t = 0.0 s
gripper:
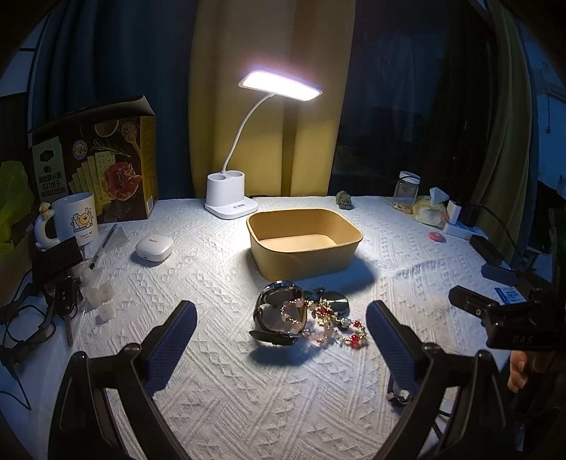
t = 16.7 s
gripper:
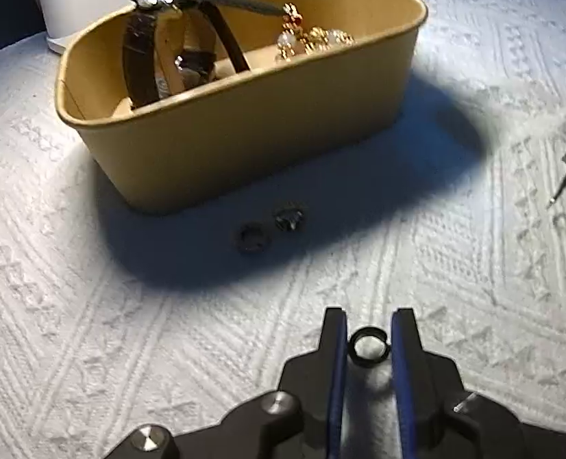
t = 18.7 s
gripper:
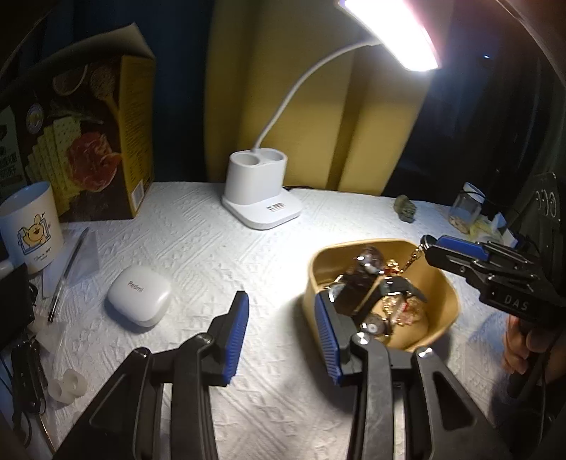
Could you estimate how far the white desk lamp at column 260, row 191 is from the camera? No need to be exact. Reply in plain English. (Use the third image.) That's 0.30 meters.
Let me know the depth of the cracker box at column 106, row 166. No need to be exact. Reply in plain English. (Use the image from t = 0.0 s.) It's roughly 0.30 meters from the lens.
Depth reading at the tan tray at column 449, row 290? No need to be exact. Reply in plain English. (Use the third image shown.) It's about 0.18 meters away.
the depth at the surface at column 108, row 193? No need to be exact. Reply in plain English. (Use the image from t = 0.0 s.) 0.33 meters, roughly.
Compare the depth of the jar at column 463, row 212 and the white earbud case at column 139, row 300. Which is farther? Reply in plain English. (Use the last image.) My answer is the jar.
